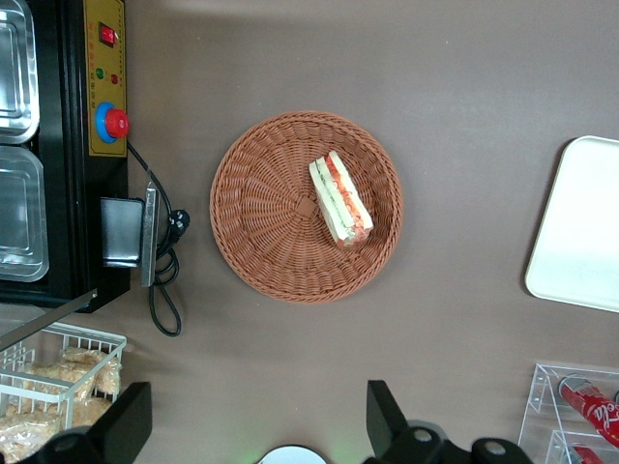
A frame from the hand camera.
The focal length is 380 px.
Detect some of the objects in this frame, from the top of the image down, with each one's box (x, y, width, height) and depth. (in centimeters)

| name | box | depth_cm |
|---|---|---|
| black machine | [0, 0, 130, 312] | 49.0 |
| round wicker tray | [210, 111, 193, 193] | 60.8 |
| white rectangular tray | [525, 136, 94, 176] | 60.3 |
| clear plastic container | [0, 145, 48, 137] | 52.0 |
| wrapped sandwich | [310, 151, 63, 95] | 50.2 |
| white wire basket | [0, 323, 127, 106] | 50.3 |
| packaged bread | [62, 347, 60, 47] | 64.3 |
| packaged bread | [22, 362, 73, 49] | 61.3 |
| clear acrylic bin | [518, 364, 101, 100] | 65.5 |
| red soda can | [559, 374, 60, 73] | 56.5 |
| packaged bread | [6, 397, 106, 30] | 63.8 |
| packaged bread | [0, 412, 61, 52] | 53.7 |

